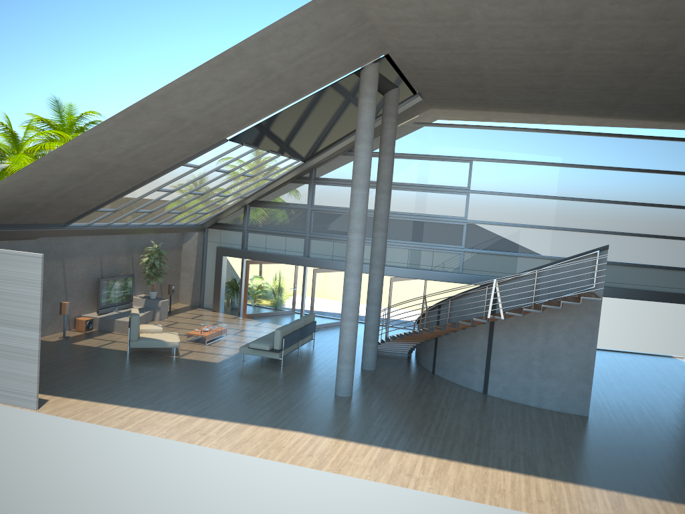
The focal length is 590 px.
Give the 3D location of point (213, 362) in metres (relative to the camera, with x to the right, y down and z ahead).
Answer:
(-3.12, 2.55, 14.35)

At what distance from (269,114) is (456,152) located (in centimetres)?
730

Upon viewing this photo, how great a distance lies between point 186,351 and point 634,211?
13218 mm

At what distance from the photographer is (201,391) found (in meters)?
12.1

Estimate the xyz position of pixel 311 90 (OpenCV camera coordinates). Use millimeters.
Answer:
(-636, -3413, 12130)

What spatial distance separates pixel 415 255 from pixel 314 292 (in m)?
3.41

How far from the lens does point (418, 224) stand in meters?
18.3

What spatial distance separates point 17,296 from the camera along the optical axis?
34.0 ft

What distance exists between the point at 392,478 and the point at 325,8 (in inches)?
281

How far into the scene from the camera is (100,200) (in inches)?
532

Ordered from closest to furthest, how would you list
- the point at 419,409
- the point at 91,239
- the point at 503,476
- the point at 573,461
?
the point at 503,476
the point at 573,461
the point at 419,409
the point at 91,239

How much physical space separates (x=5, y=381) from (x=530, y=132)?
14.7 m

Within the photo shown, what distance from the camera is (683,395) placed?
14.8m

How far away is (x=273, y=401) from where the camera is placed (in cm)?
1186

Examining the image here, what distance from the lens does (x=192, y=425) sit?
1029 centimetres

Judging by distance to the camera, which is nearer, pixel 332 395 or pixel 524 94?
pixel 332 395

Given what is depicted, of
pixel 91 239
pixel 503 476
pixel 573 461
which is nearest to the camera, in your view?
pixel 503 476

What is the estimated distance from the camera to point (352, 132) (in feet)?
54.4

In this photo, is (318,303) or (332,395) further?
(318,303)

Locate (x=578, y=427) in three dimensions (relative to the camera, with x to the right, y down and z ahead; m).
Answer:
(4.70, 3.39, 11.80)

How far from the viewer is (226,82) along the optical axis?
10108mm

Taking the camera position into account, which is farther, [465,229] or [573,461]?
[465,229]

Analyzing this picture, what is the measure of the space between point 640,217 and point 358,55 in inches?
419
